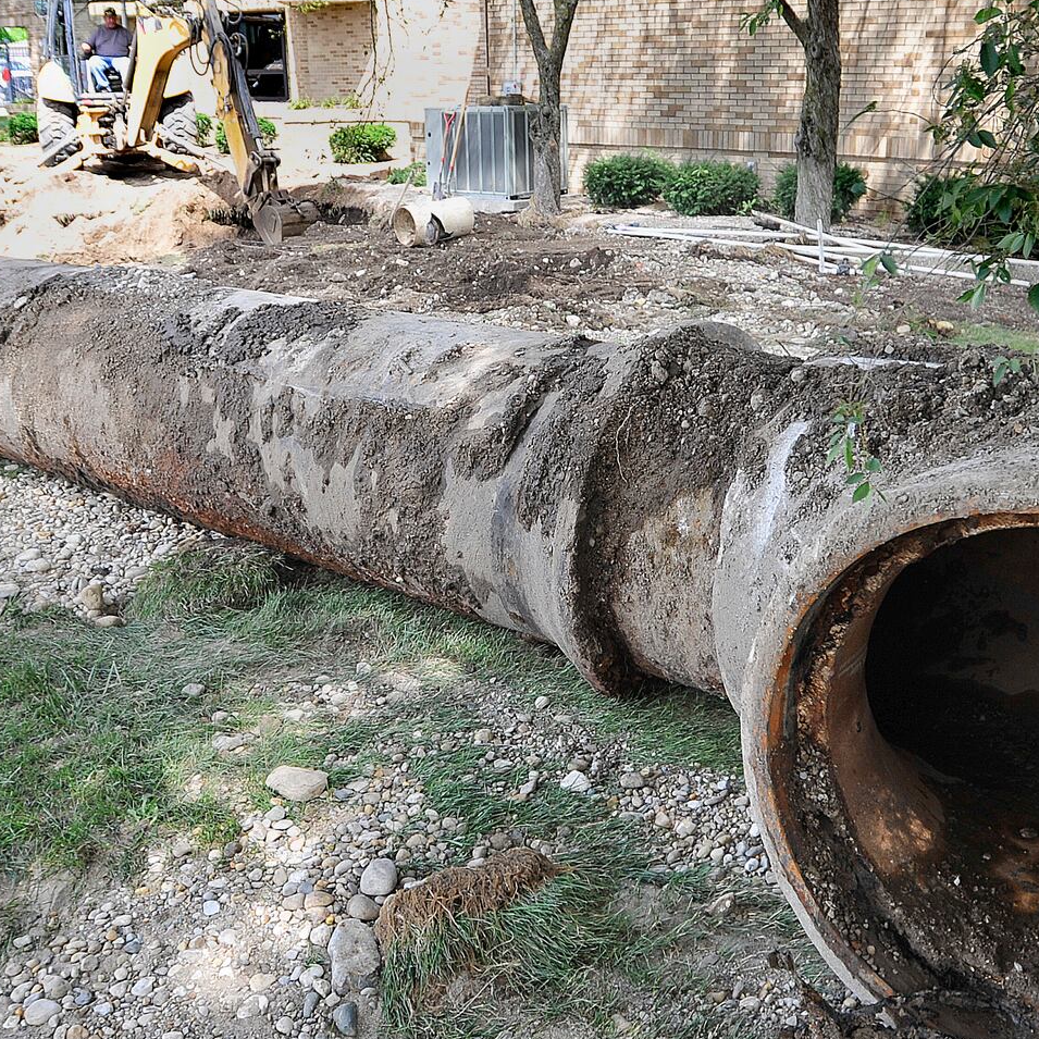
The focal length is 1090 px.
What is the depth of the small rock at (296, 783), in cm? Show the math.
Opposite edges: (266, 780), (326, 788)
Physical size ≈ 16.0 cm
Size in pixels = √((326 - 266)² + (788 - 780)²) = 61 px
Distance = focal length · physical size / size in pixels = 1090 · 16.0 / 61 = 285.9 cm
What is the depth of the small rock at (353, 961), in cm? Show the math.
Opposite edges: (348, 918), (348, 992)
Physical size ≈ 15.8 cm
Size in pixels = 992 - 918 = 74 px
Distance = focal length · physical size / size in pixels = 1090 · 15.8 / 74 = 232.7 cm
